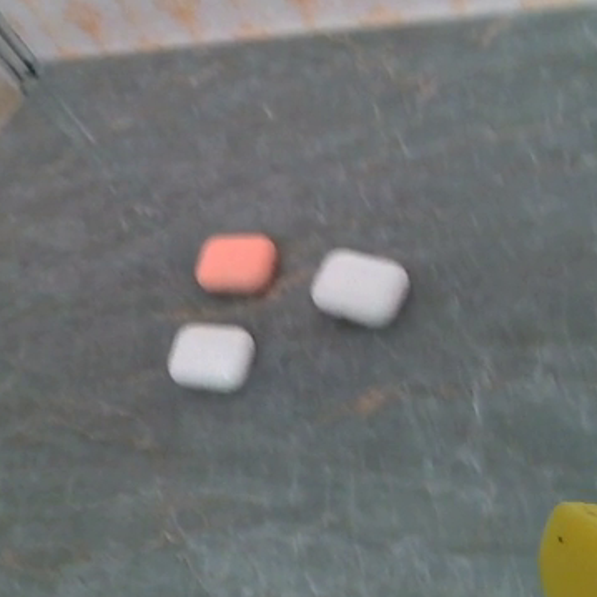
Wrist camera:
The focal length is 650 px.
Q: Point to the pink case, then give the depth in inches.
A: (x=236, y=263), 18.6 inches
